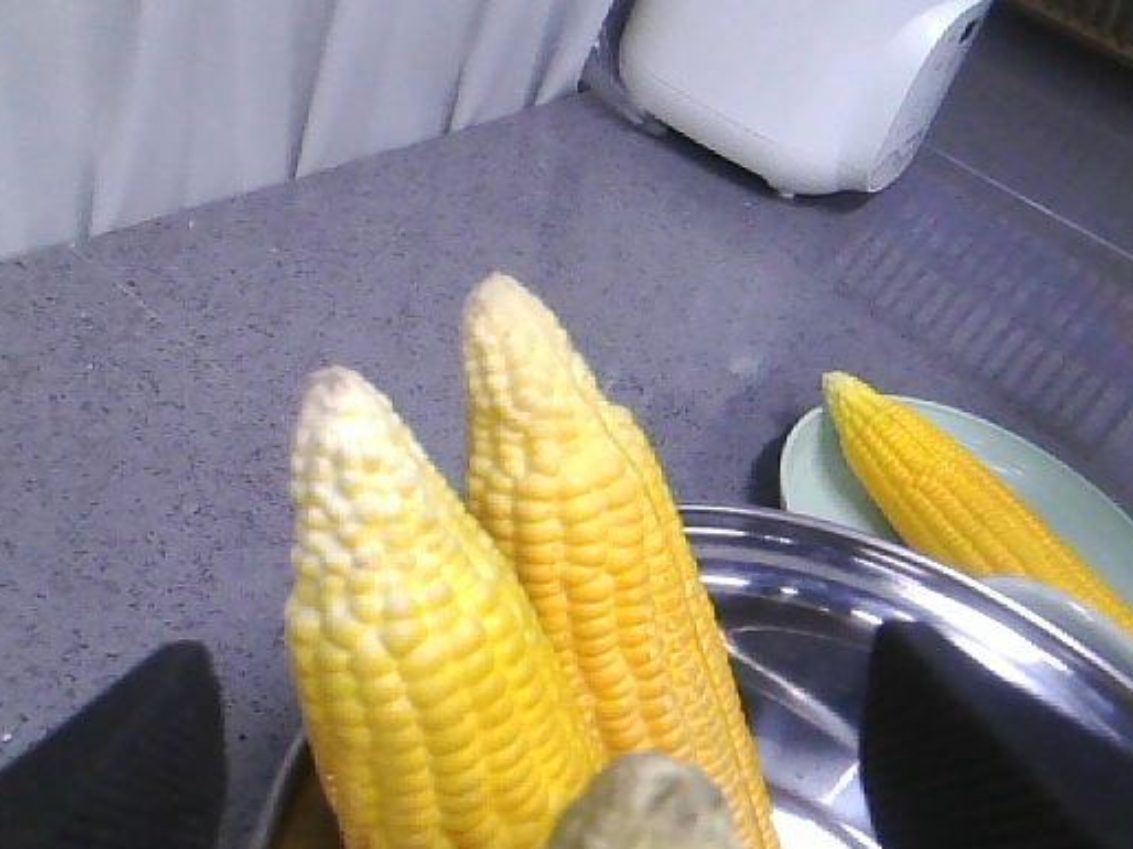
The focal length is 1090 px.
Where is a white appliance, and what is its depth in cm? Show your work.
Position in the image: (803, 62)
Edge pixels: (620, 71), (955, 71)
Span in pixels = 955 − 620 = 335 px
True span ≈ 22.0 cm
Depth = focal length × true span ÷ span in pixels = 1090 × 22.0 ÷ 335 = 71.6 cm
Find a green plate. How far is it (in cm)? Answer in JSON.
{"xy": [823, 488], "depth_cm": 51.5}
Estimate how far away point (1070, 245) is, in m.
0.884
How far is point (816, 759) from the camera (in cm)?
29.7
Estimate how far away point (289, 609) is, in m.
0.168
